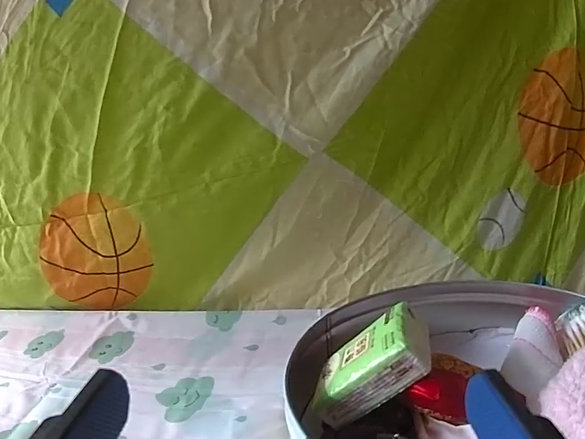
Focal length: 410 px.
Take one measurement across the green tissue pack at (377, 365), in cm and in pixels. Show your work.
Actual size ~ 8.2 cm
Edges: (313, 417), (426, 326)
Size in pixels = sqrt((426 - 313)**2 + (417 - 326)**2) = 145 px
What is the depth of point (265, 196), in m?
0.410
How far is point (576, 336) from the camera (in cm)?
24.2
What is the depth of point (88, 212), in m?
0.398
